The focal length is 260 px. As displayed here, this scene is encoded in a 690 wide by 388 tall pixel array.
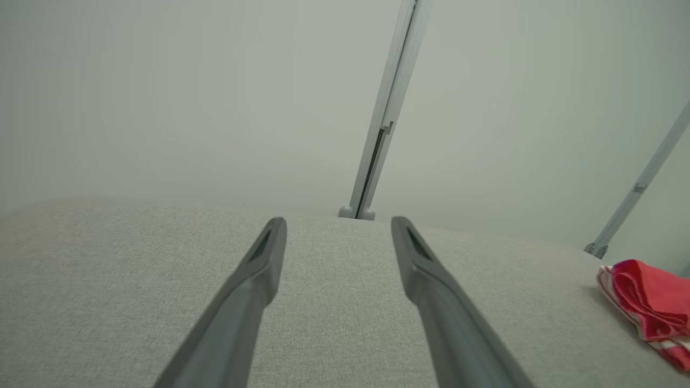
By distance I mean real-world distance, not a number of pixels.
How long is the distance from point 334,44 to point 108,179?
0.645m

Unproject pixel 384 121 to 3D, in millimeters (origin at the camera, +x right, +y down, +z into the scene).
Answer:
(100, -229, 698)

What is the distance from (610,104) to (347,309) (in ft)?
3.501

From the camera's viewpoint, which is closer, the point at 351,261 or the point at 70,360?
the point at 70,360

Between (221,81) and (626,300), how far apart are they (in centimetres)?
82.2

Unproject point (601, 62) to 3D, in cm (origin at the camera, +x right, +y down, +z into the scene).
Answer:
(73.8, -42.3, 72.1)

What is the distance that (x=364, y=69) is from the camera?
2.076ft

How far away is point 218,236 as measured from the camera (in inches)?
12.92

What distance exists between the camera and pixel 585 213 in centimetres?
96.7

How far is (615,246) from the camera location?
1.047m

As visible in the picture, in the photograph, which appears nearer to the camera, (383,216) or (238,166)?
(238,166)

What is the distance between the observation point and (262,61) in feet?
1.925

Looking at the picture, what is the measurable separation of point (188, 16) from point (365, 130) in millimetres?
458

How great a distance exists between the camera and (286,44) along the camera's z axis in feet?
1.906

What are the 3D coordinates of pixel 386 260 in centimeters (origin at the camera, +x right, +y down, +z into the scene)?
(5.4, 7.0, 35.5)

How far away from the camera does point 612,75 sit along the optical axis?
0.743 m

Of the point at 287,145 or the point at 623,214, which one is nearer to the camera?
the point at 287,145

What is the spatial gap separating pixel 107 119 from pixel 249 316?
762mm

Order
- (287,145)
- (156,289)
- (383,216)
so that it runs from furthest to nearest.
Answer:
(383,216)
(287,145)
(156,289)

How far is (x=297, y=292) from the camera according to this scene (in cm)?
26.5

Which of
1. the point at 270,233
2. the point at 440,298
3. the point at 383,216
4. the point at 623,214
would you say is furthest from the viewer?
the point at 623,214

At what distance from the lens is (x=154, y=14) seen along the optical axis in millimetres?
510

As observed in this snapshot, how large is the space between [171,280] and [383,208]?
2.082ft
